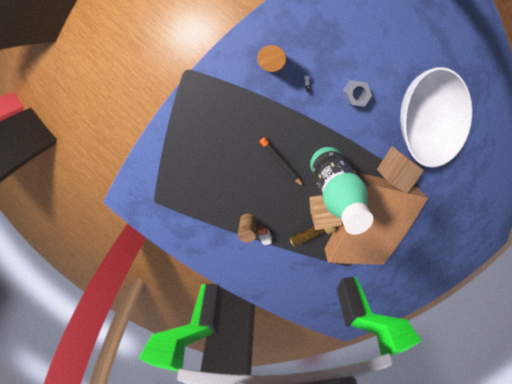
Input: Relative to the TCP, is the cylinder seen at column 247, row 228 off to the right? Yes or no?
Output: no
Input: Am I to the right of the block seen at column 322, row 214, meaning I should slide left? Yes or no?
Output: no
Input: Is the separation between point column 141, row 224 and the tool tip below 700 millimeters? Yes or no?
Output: yes
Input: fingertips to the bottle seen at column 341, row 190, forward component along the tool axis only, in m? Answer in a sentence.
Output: Counting only the direction the gripper points, the bottle seen at column 341, row 190 is ahead of the jaw tips by 0.114 meters.
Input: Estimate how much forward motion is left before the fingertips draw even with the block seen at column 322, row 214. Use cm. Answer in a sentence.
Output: Measured along the approach axis, the fingertips are short of the block seen at column 322, row 214 by 17.1 centimeters.
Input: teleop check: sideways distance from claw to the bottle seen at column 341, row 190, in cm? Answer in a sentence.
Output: Compared with the fingertips, the bottle seen at column 341, row 190 sits off to the side by 7.4 centimeters to the right.
